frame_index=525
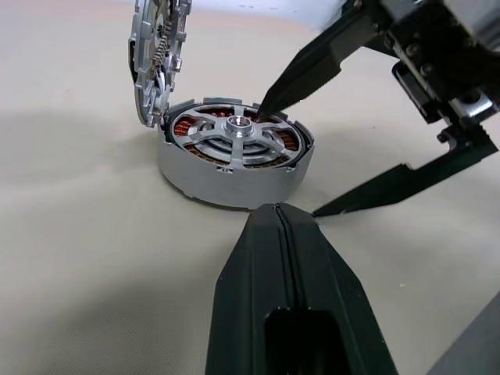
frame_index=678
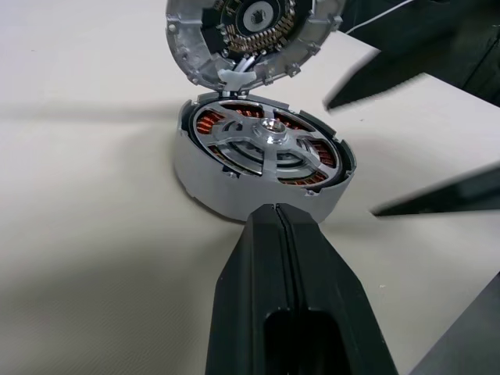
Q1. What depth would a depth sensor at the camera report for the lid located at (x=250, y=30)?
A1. about 0.151 m

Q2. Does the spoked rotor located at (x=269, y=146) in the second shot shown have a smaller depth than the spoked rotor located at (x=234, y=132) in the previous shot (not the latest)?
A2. yes

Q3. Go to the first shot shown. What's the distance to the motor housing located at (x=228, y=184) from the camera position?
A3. about 0.154 m

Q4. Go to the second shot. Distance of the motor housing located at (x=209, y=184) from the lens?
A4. about 0.135 m

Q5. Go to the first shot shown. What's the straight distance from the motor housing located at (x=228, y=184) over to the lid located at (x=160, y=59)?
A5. about 0.075 m

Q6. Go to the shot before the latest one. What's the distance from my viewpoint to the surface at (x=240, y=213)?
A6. about 0.168 m

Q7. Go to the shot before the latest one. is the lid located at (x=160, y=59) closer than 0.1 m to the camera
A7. no

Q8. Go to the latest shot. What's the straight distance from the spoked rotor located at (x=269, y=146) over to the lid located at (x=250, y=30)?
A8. about 0.059 m

